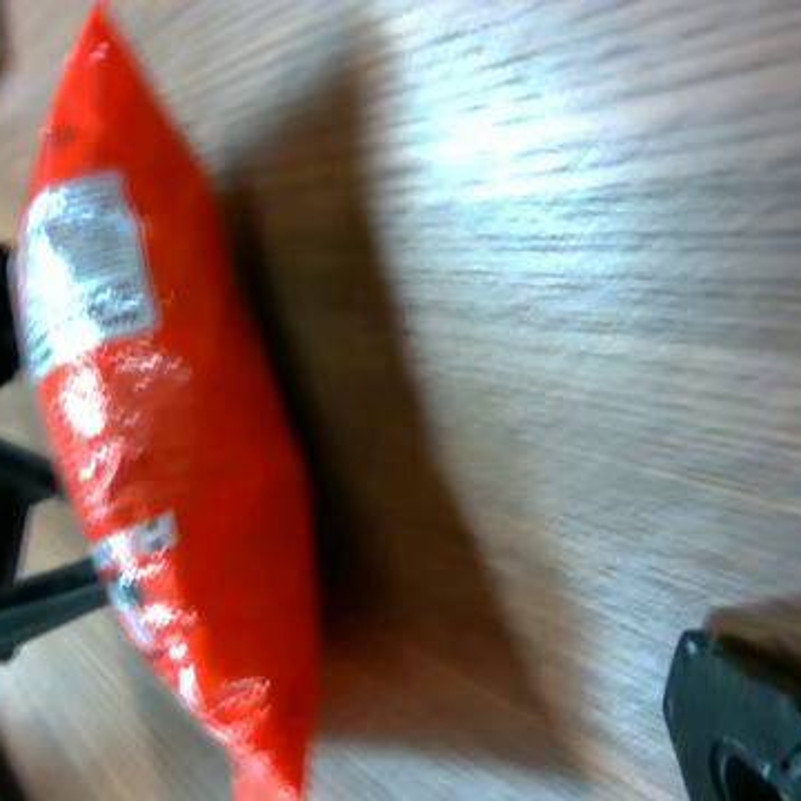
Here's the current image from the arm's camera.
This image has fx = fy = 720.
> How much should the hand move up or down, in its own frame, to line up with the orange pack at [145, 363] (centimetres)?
Up by 2.4 centimetres
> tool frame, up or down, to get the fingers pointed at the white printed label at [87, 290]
Up
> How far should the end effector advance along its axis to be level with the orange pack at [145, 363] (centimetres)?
4.6 centimetres
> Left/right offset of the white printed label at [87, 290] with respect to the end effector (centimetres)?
Left by 4.2 centimetres
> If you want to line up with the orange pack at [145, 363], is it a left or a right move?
Left
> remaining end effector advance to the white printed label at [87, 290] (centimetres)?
5.1 centimetres
